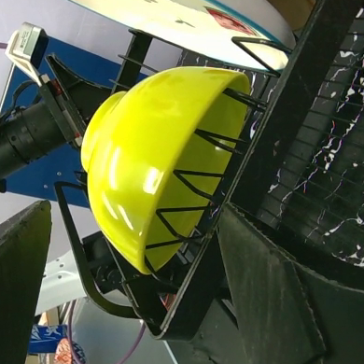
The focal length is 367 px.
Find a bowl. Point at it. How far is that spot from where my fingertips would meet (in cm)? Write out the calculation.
Where the fingertips would meet: pixel (130, 207), depth ≈ 14.9 cm
Bowl: pixel (159, 166), depth ≈ 15.3 cm
Ahead = object depth - fingertip depth = 15.3 - 14.9 = 0.4 cm
Right of the fingertips ≈ 1.2 cm
Down from the fingertips ≈ -1.7 cm
Straight-line distance = √(ahead² + right² + down²) = √(0.4² + 1.2² + (-1.7)²) = 2.1 cm
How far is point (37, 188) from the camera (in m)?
0.673
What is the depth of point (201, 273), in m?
0.157
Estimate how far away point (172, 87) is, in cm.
16.8
